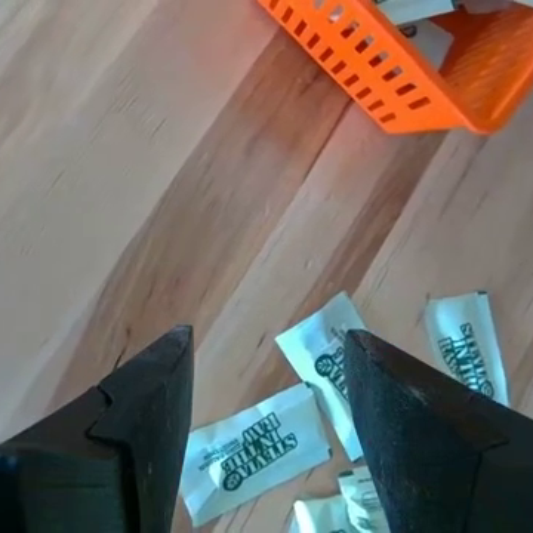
Q: If this photo were rotated 90 degrees counterclockwise, would the white packet seen at [261, 446] end up below or above the pale sweetener packet seen at [458, 317]?
[1] below
[2] above
A: 1
Q: Were the photo reflected across its vertical midline, where would the pale sweetener packet seen at [458, 317] end up, left or right?
[1] right
[2] left
A: 2
